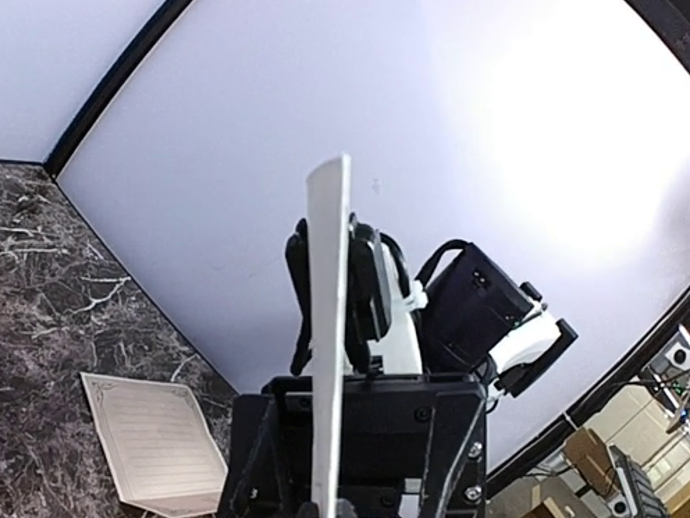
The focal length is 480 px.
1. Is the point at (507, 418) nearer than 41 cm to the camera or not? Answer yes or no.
No
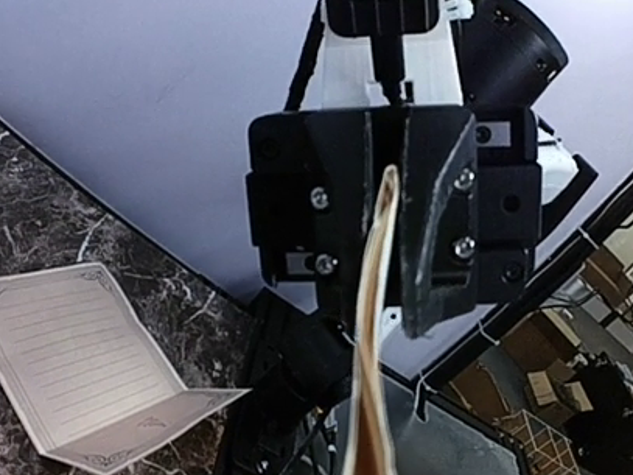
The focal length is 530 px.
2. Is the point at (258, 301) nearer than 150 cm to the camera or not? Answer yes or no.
Yes
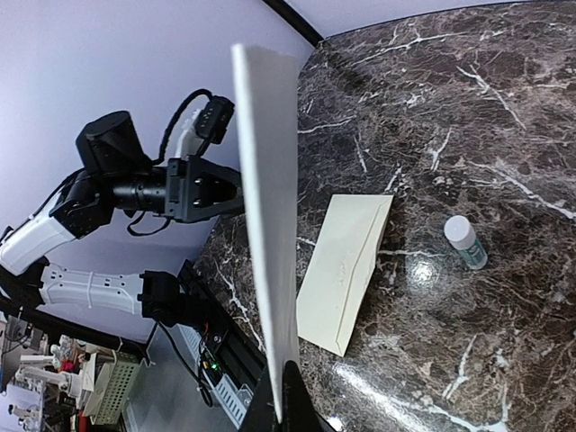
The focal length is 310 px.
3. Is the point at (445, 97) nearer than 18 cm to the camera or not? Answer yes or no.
No
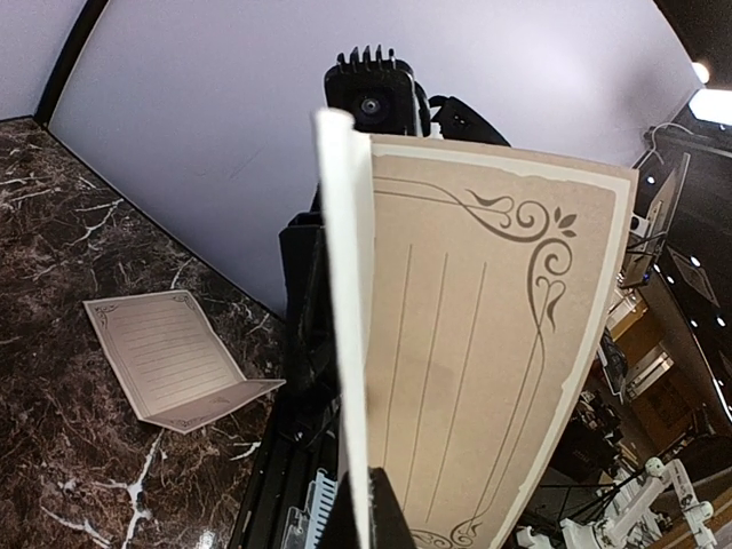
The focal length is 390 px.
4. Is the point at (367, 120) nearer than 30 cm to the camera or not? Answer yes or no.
Yes
